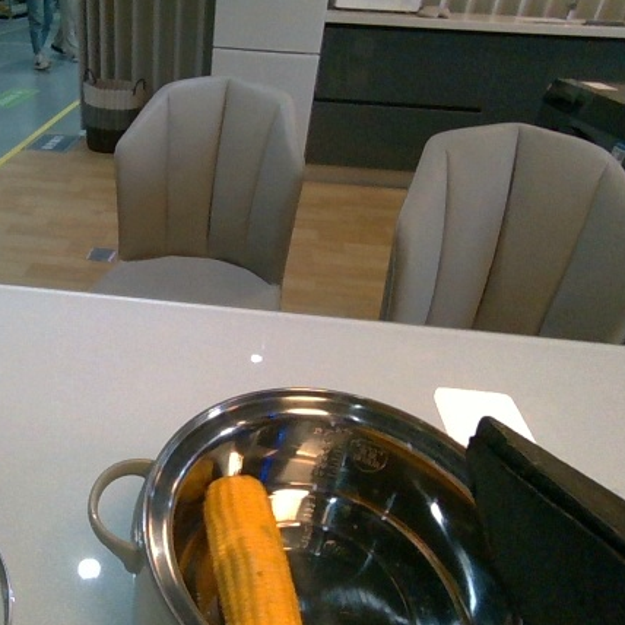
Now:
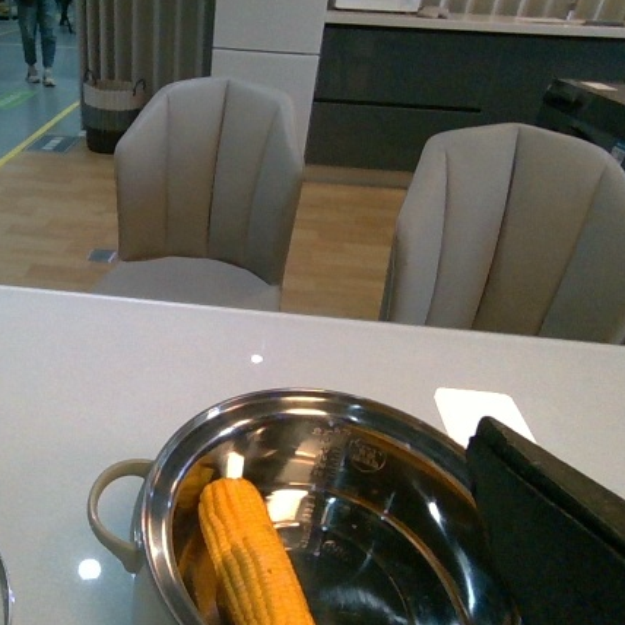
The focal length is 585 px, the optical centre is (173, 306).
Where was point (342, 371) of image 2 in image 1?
[342, 371]
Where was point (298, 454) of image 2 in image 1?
[299, 454]
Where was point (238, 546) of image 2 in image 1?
[234, 546]
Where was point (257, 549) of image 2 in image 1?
[254, 549]
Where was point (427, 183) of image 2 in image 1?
[427, 182]
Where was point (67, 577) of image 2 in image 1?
[68, 576]
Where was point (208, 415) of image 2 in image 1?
[209, 414]
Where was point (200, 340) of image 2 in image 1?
[201, 340]
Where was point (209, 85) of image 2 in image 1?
[209, 84]
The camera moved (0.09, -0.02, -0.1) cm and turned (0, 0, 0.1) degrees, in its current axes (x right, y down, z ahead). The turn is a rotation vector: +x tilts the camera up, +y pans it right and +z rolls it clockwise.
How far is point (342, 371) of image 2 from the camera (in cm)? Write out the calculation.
Match in image 1: (342, 371)
Lens distortion: small
Corrected for the turn = (342, 371) rotated by (0, 0, -0.1) degrees = (342, 371)
Shift in x = 342 - 342 = 0 px, too small to triangulate
Depth ≈ 70.6 cm
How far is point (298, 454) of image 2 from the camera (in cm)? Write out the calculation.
Match in image 1: (299, 454)
Lens distortion: small
Corrected for the turn = (299, 454) rotated by (0, 0, -0.1) degrees = (299, 454)
Shift in x = 299 - 298 = 1 px, too small to triangulate
Depth ≈ 43.3 cm
